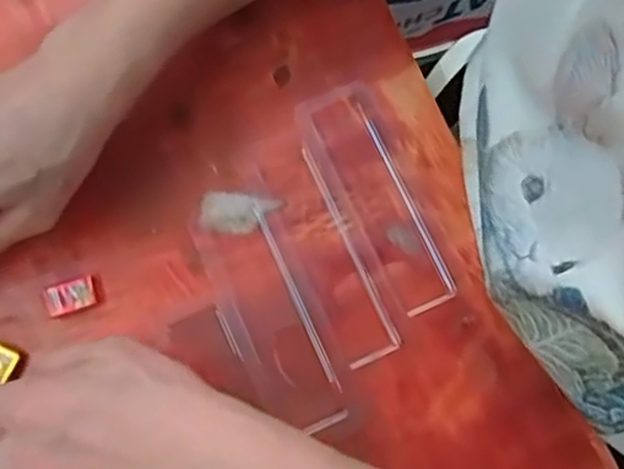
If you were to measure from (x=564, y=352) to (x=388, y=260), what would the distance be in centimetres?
10.1

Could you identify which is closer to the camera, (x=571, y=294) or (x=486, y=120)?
(x=571, y=294)

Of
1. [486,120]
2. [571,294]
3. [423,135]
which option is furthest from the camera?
[423,135]

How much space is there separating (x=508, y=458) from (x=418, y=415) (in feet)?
0.16

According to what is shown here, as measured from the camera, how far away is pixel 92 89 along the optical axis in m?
0.33

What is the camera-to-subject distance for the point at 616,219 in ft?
0.91

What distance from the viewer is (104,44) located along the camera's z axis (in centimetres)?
33.4

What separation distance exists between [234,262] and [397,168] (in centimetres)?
10.5

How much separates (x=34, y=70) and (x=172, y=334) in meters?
0.15

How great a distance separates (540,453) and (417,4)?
752mm

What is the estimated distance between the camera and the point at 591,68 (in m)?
0.26

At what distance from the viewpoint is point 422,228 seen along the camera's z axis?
0.39 metres

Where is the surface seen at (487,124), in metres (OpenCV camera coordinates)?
(0.081, -0.050, 0.324)

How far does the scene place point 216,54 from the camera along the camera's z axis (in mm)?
407

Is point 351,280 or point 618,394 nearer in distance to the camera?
point 618,394

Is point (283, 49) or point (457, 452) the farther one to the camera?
point (283, 49)

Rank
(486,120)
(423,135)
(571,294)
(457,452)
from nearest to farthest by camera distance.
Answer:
1. (571,294)
2. (486,120)
3. (457,452)
4. (423,135)

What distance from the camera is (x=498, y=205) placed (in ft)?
1.08

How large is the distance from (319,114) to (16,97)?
0.16 meters

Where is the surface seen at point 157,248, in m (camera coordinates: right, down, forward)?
(-0.084, 0.008, 0.384)

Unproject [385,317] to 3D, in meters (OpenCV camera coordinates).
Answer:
(0.039, 0.044, 0.371)

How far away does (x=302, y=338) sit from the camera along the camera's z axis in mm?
374

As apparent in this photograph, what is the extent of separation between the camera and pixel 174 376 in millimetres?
298
